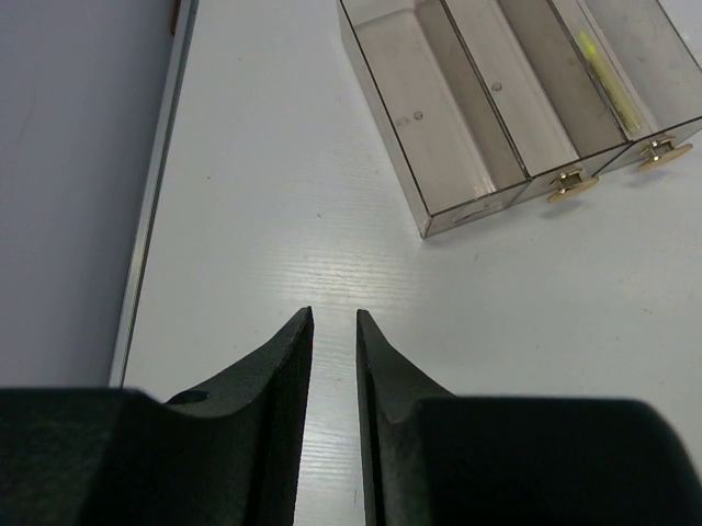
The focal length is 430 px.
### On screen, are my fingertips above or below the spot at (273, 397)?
Above

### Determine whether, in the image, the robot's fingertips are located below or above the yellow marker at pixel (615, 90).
Below

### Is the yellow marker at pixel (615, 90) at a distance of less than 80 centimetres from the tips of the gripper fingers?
Yes

